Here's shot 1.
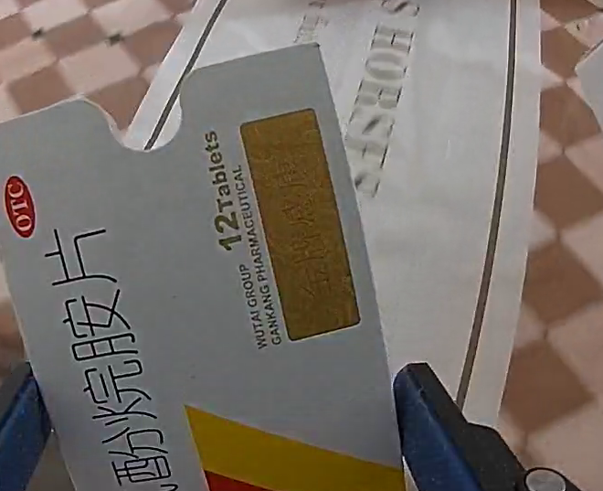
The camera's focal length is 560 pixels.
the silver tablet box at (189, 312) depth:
12.1 cm
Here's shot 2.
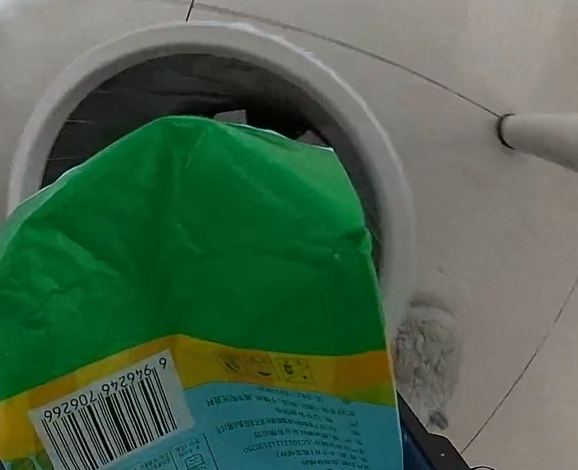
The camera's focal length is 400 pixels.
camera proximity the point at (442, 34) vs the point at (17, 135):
the point at (442, 34)
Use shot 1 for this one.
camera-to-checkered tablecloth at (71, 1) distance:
44.2 cm
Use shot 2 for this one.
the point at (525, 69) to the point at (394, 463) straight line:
38.2 cm
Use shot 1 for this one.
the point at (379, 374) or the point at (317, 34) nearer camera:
the point at (379, 374)
